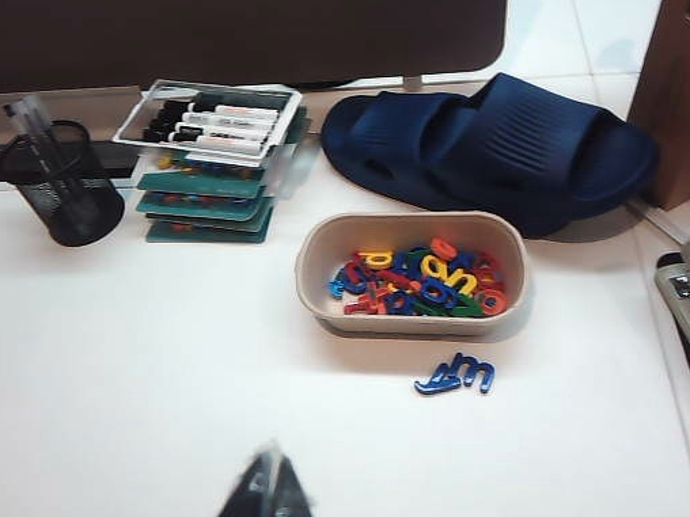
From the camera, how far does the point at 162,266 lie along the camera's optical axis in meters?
0.61

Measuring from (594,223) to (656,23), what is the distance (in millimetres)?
177

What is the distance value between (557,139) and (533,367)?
0.613 feet

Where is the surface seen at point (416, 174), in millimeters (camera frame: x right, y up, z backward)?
(67, 79, -576)

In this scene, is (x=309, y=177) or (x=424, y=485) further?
(x=309, y=177)

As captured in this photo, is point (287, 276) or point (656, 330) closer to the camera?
point (656, 330)

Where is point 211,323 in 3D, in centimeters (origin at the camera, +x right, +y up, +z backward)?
(-12.2, -5.9, -56.1)

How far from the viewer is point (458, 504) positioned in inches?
17.39

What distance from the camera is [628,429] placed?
45.8 centimetres

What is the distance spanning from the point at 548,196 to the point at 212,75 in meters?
0.42

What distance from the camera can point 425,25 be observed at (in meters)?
0.65

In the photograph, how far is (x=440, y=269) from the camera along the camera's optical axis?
0.54 meters

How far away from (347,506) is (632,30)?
2.092 ft

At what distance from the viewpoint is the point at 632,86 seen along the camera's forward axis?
2.244ft

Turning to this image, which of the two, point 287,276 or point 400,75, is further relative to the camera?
point 400,75

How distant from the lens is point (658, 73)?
0.50 meters

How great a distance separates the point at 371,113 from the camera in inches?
24.73

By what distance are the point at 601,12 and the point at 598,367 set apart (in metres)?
0.50

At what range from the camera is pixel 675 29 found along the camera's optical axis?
0.47m

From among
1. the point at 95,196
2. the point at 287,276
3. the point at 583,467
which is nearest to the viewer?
the point at 583,467

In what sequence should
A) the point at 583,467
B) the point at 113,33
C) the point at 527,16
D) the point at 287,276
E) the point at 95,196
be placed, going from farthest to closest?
the point at 527,16 → the point at 113,33 → the point at 95,196 → the point at 287,276 → the point at 583,467

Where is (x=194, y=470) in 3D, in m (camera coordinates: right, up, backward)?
(-0.115, -0.162, -0.480)

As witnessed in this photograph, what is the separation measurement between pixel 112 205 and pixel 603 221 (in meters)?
0.49
